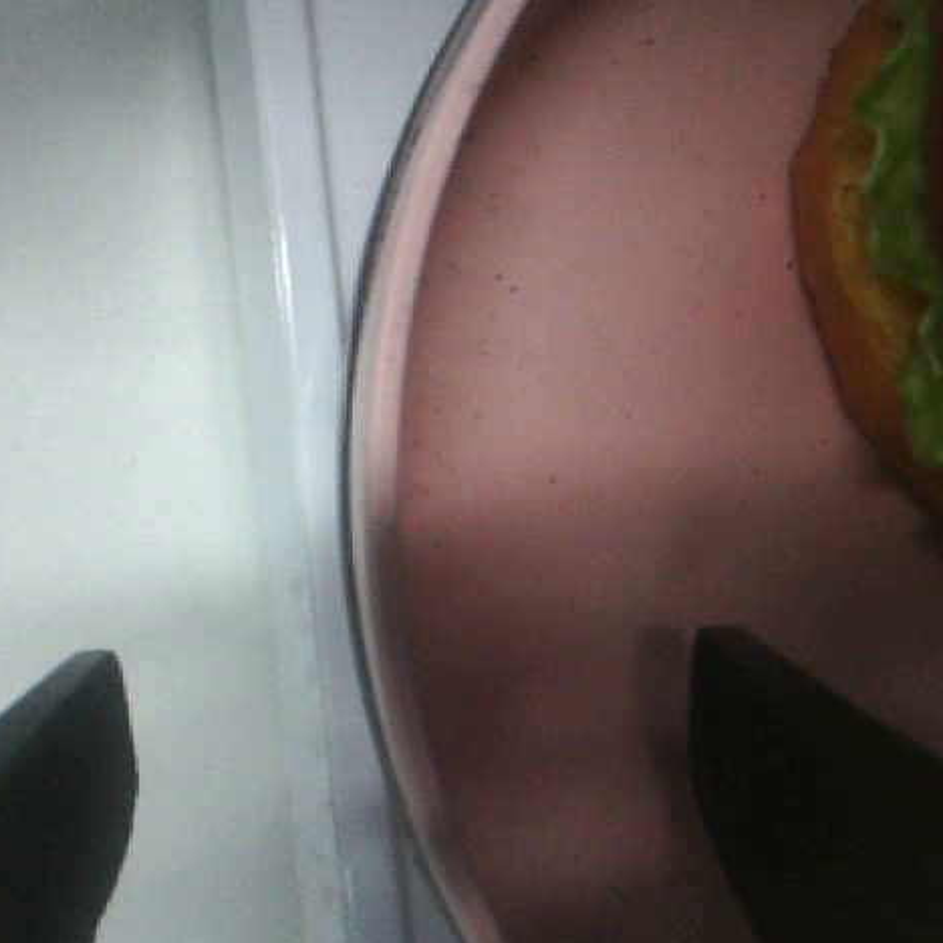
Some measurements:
depth to the burger seen at x=921, y=303: 125 mm.
wrist image vertical delta from the gripper's centerline to the burger seen at x=921, y=303: 44 mm up.
fingertip centering move for the round pink plate seen at x=599, y=403: 29 mm right and 27 mm up.
distance from camera to the round pink plate seen at x=599, y=403: 143 mm.
